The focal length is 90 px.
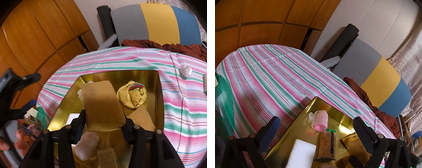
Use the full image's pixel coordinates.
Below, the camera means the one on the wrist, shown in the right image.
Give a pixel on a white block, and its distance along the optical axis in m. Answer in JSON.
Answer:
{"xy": [301, 156], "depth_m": 0.146}

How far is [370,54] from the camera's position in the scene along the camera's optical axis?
83.2 centimetres

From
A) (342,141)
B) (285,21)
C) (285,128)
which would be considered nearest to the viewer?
(285,128)

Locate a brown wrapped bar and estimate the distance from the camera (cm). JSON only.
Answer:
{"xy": [326, 142], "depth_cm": 20.4}

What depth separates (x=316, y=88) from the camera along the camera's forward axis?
0.39 meters

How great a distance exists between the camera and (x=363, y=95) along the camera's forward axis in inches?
22.83

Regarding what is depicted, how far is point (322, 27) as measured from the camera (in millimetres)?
1088

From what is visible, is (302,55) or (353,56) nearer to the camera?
(302,55)

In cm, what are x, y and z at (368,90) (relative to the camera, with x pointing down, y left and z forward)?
(6.1, -58.6, 90.3)

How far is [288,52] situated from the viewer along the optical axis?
1.733 ft

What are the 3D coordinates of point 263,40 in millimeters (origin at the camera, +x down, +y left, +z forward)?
(-348, 426, 523)

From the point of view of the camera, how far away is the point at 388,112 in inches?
32.73

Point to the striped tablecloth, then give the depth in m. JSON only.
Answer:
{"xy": [271, 77], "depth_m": 0.318}

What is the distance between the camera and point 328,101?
36.2 centimetres

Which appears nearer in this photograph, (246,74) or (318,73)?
(246,74)

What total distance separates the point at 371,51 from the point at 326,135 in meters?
1.00

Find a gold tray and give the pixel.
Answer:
[302, 117]

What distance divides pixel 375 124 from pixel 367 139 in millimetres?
452

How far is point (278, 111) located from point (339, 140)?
0.22 metres

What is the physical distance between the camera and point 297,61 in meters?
0.49

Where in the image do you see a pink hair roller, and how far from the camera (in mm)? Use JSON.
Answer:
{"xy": [319, 121], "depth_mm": 229}

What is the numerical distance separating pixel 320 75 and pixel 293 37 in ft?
2.00
